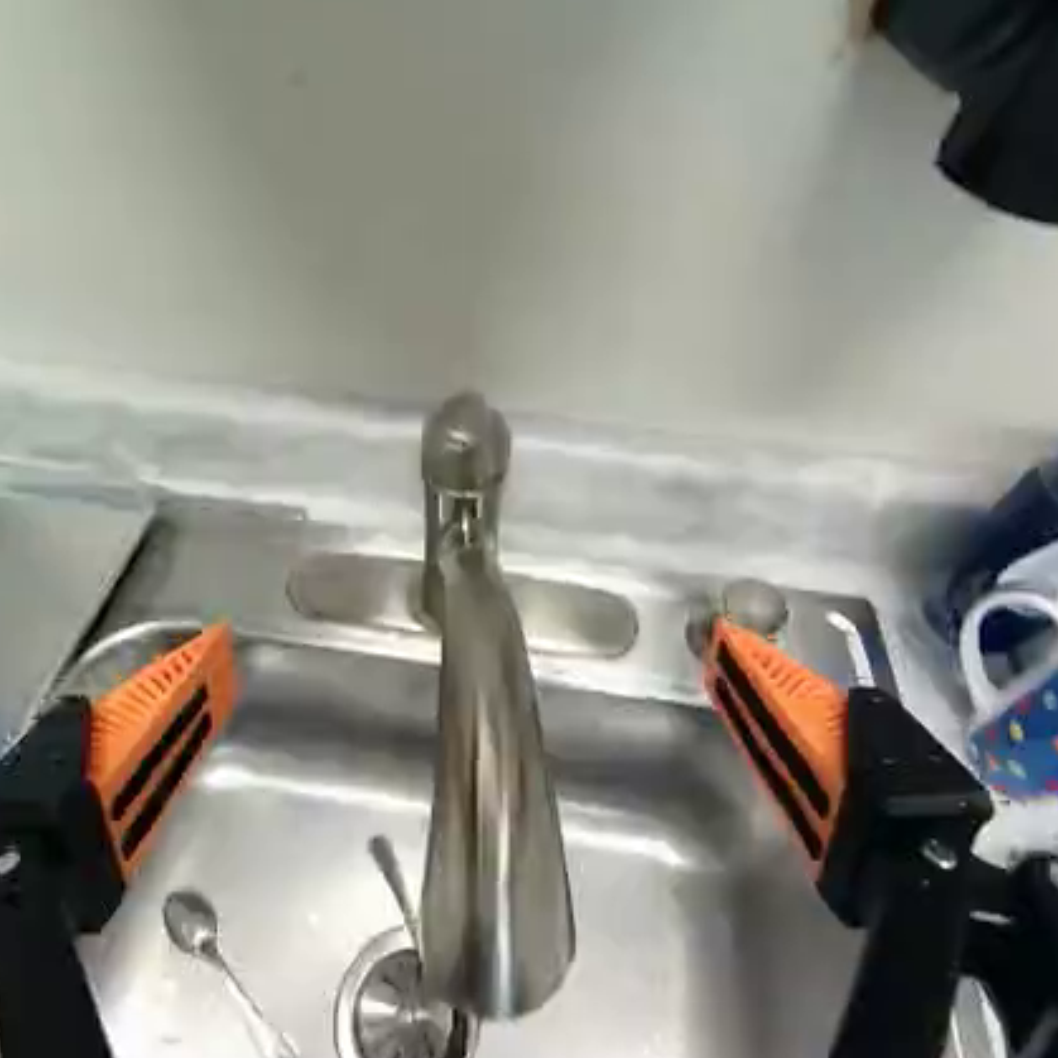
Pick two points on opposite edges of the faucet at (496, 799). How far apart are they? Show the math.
Real span ≈ 23.1 cm
Edge pixels: (496, 412), (496, 1018)
Span in pixels = 1018 - 412 = 606 px
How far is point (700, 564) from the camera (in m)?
0.483
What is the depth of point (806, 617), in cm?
46.0
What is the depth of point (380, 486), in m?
0.484
